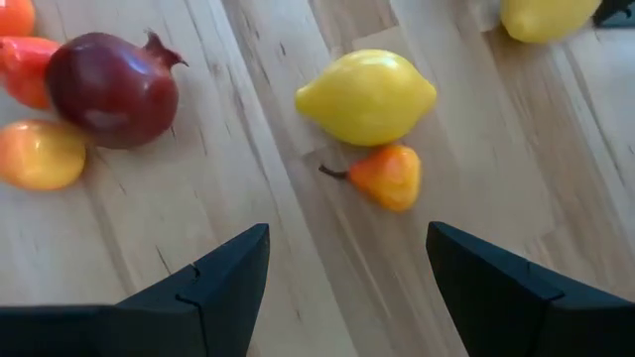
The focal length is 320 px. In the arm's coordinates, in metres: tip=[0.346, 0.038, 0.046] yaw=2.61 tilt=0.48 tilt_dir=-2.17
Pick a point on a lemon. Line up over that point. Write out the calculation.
Lemon: pixel (366, 96)
Spot straight below the gripper: (340, 228)
Offset right in the picture ≈ 0.009 m
Offset up in the picture ≈ 0.058 m
Picture right, in the arm's axes = (cos(yaw), sin(yaw)) = (cos(2.61), sin(2.61)) = (-0.862, 0.507)
Picture up, in the arm's axes = (-sin(yaw), cos(yaw)) = (-0.507, -0.862)
Move = offset right × picture right + offset up × picture up = 0.009 × (-0.862, 0.507) + 0.058 × (-0.507, -0.862) = (-0.037, -0.045) m
Target = tip + move = (0.346, 0.038) + (-0.037, -0.045) = (0.309, -0.007) m
Distance to move = √((-0.037)² + (-0.045)²) = 0.058 m
Lined up to begin with (within 0.02 m)? 0.058 ≥ 0.02, so no
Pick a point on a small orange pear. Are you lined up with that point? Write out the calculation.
Small orange pear: pixel (388, 176)
Spot straight below the gripper: (340, 228)
Offset right in the picture ≈ 0.020 m
Offset up in the picture ≈ 0.025 m
Picture right, in the arm's axes = (cos(yaw), sin(yaw)) = (cos(2.61), sin(2.61)) = (-0.862, 0.507)
Picture up, in the arm's axes = (-sin(yaw), cos(yaw)) = (-0.507, -0.862)
Move = offset right × picture right + offset up × picture up = 0.020 × (-0.862, 0.507) + 0.025 × (-0.507, -0.862) = (-0.030, -0.011) m
Target = tip + move = (0.346, 0.038) + (-0.030, -0.011) = (0.316, 0.027) m
Distance to move = √((-0.030)² + (-0.011)²) = 0.032 m
Lined up (within 0.02 m)? 0.032 ≥ 0.02, so no
